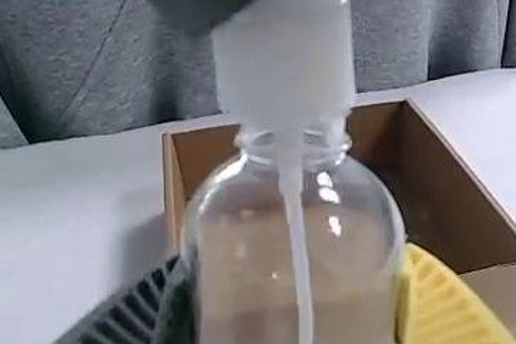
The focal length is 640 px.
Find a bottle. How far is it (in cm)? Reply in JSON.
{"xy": [292, 239], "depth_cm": 10.2}
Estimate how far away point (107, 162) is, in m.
0.436
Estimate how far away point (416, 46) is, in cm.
48.2
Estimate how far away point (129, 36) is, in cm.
43.2
